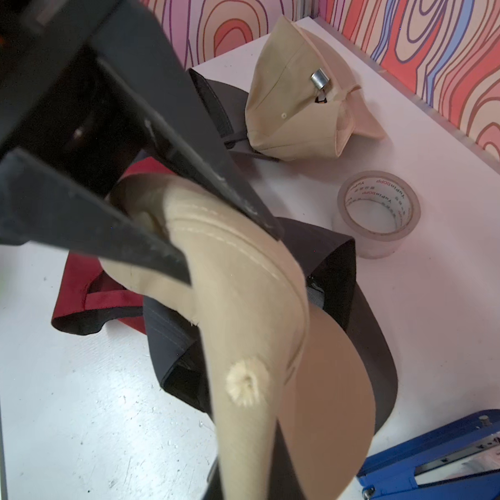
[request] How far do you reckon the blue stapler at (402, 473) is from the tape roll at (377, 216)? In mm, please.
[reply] A string stretched from the blue stapler at (402, 473) to the tape roll at (377, 216) would measure 275 millimeters.
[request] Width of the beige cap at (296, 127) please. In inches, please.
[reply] The beige cap at (296, 127) has a width of 7.4 inches.
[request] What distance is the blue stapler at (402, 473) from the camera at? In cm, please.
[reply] The estimated depth of the blue stapler at (402, 473) from the camera is 25.0 centimeters.
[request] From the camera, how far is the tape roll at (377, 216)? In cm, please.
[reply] The tape roll at (377, 216) has a depth from the camera of 39.4 centimeters.
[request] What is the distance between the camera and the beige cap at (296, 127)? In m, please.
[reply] In this image, the depth of the beige cap at (296, 127) is roughly 0.358 meters.
